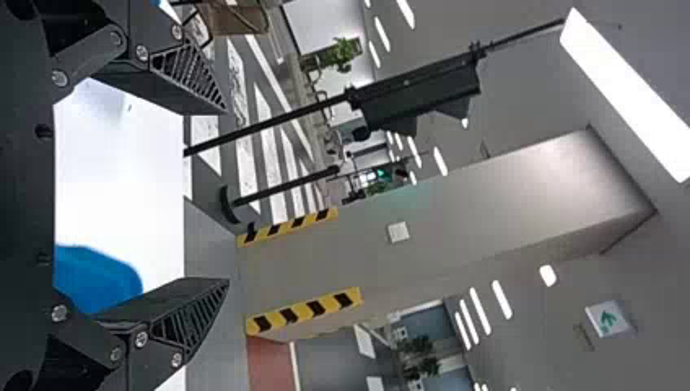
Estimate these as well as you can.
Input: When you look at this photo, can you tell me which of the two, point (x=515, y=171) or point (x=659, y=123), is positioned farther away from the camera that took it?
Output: I think point (x=515, y=171).
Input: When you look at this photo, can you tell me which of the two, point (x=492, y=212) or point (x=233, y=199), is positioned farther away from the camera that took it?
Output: I think point (x=233, y=199).
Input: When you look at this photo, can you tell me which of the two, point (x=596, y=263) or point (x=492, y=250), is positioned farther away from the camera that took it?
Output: I think point (x=596, y=263).
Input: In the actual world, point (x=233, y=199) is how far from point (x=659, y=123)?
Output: Around 9.2ft.
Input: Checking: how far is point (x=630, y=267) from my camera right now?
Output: 8.3ft.
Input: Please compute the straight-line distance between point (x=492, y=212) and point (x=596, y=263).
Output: ~4.4ft
